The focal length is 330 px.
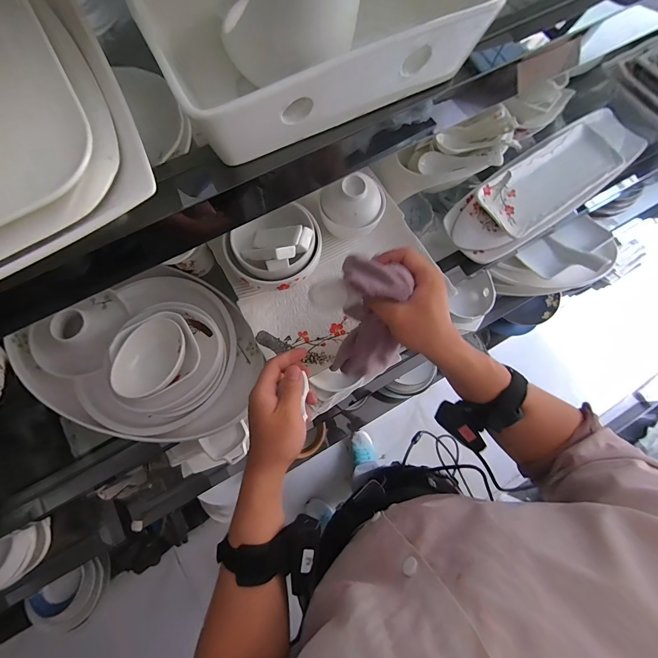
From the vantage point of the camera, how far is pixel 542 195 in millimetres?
617

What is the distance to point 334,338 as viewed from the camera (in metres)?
0.531

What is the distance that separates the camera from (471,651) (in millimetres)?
189

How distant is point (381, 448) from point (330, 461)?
239mm

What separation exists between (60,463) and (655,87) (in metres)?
1.484

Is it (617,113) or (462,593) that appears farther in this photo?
(617,113)

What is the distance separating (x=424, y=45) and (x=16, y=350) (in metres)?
0.696

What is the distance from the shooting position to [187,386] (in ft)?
1.628

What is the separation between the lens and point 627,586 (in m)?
0.196

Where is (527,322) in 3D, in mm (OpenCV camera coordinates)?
(767, -25, 1259)

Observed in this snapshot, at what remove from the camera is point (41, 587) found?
112.2 cm

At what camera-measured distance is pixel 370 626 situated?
0.777ft

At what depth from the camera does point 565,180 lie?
629mm

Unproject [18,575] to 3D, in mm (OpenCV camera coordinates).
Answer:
(-676, 538, 711)

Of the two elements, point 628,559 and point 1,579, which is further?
point 1,579

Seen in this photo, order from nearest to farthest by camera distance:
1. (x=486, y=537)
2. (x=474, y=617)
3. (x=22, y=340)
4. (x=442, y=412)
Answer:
(x=474, y=617) < (x=486, y=537) < (x=442, y=412) < (x=22, y=340)

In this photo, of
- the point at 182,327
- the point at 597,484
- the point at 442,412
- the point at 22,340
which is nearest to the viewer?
the point at 597,484

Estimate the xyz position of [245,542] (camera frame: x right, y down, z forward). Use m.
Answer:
(-0.084, 0.216, 0.329)

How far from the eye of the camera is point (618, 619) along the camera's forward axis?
184 millimetres

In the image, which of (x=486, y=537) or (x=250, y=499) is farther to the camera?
(x=250, y=499)

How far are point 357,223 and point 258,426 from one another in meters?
0.348

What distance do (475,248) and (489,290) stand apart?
208mm

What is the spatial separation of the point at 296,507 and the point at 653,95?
1.699 meters
